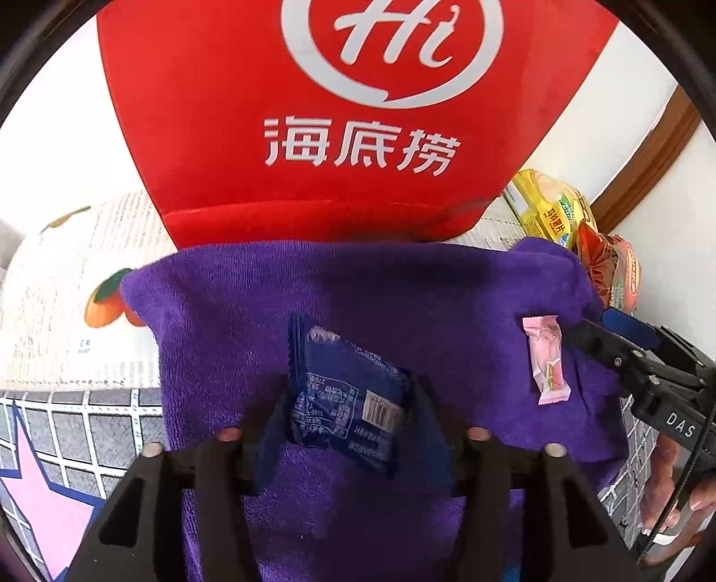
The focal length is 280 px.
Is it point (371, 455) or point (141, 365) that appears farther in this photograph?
point (141, 365)

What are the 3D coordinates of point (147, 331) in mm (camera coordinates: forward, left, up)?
(139, 131, -13)

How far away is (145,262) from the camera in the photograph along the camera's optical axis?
160 millimetres

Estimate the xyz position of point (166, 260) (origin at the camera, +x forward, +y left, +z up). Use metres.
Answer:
(0.122, 0.101, 0.027)

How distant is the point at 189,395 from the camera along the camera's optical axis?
0.346 feet

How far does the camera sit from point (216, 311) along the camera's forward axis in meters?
0.128

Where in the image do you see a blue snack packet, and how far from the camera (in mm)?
[345, 398], 103 mm

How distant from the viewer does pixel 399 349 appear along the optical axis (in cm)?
15.8

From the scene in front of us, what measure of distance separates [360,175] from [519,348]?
16.5 cm

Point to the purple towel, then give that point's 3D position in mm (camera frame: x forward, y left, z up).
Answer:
(403, 286), at (165, -30, 15)

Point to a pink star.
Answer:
[40, 502]

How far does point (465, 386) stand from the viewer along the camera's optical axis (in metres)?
0.160

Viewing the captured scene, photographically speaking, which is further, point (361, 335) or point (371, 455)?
point (361, 335)

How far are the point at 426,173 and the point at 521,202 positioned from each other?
197 millimetres

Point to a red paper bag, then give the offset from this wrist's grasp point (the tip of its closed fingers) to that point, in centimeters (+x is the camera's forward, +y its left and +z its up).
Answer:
(349, 116), offset (-3.5, 0.1, 11.7)

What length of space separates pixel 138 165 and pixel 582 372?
13.66 inches

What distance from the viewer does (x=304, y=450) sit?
12.8 centimetres

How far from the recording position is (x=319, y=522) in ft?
0.368

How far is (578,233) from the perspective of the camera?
0.217 meters

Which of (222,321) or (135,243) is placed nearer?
(222,321)

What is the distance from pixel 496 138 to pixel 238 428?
176 millimetres
